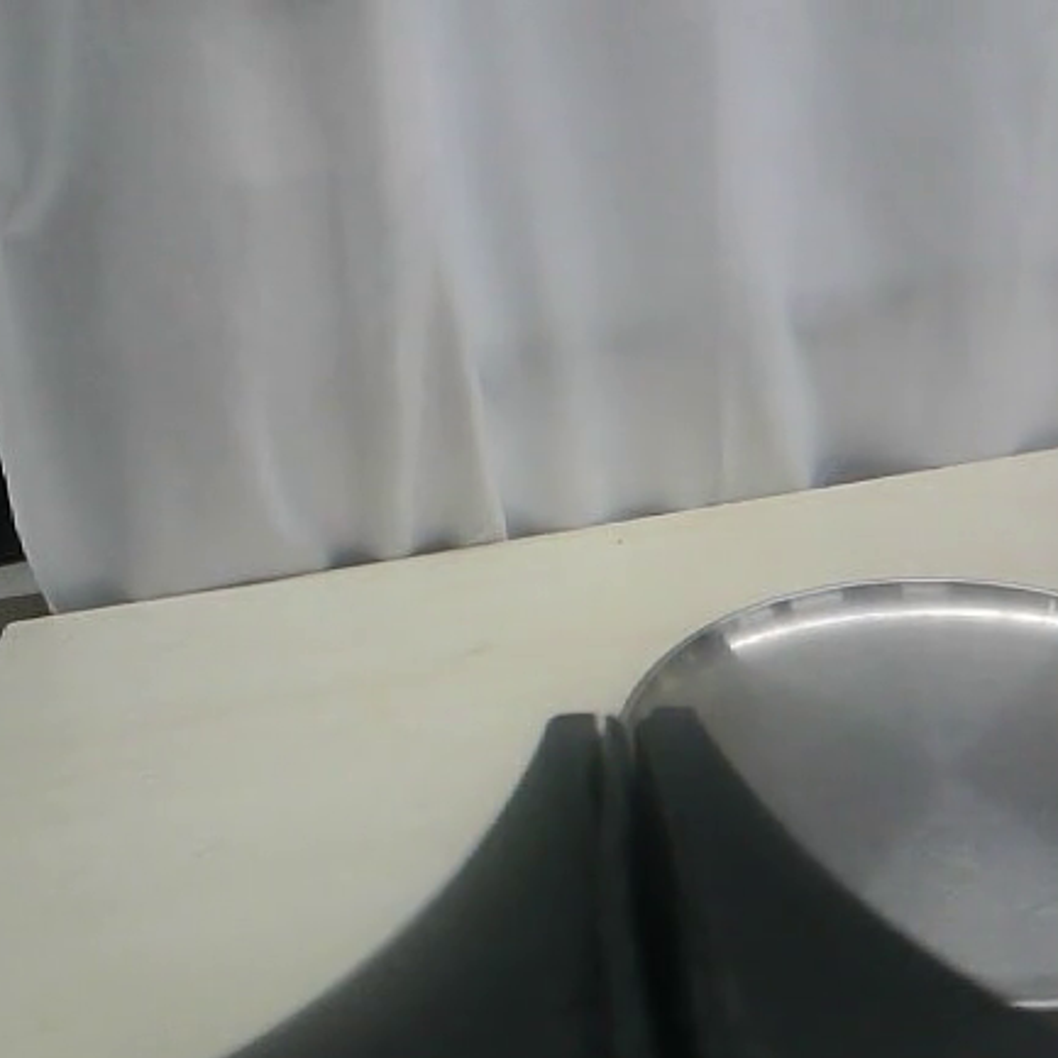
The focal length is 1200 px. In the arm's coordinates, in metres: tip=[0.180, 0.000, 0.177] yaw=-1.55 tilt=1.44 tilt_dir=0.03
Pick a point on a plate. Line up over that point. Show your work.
Plate: at (1017, 783)
Spot straight below the gripper: below the image
Offset right in the image ~ 0.131 m
Offset up in the image ~ 0.254 m
Image right, in the arm's axes = (cos(yaw), sin(yaw)) = (cos(-1.55), sin(-1.55)) = (0.021, -1.000)
Image up, in the arm's axes = (-sin(yaw), cos(yaw)) = (1.000, 0.021)
Move = offset right * image right + offset up * image up = 0.131 * (0.021, -1.000) + 0.254 * (1.000, 0.021) = (0.257, -0.126) m
Target = tip + move = (0.180, 0.000) + (0.257, -0.126) = (0.437, -0.126) m
Distance to move = sqrt(0.257**2 + (-0.126)**2) = 0.286 m
Lined up before moving (within 0.02 m)? 0.286 >= 0.02, so no
